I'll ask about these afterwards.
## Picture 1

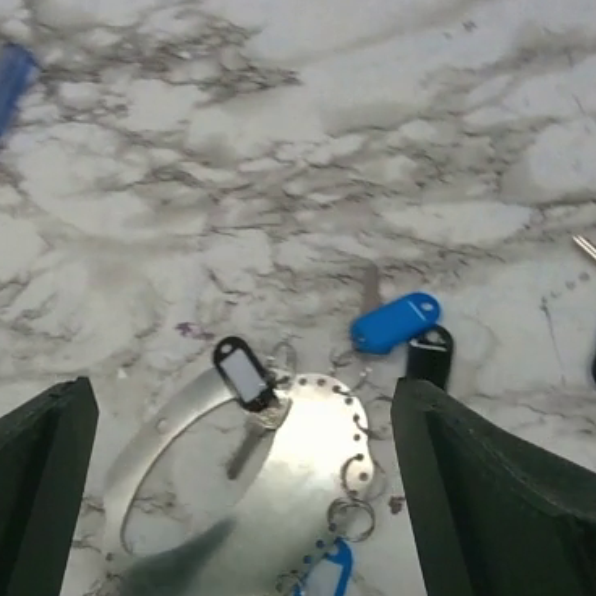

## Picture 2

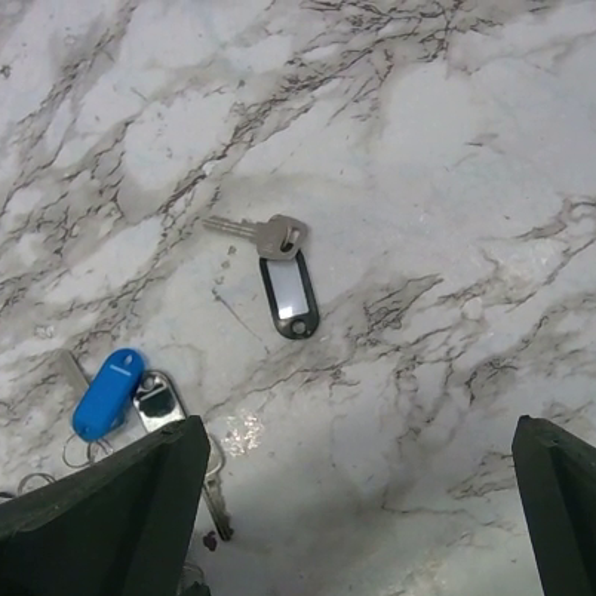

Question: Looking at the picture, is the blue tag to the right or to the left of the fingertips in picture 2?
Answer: Left.

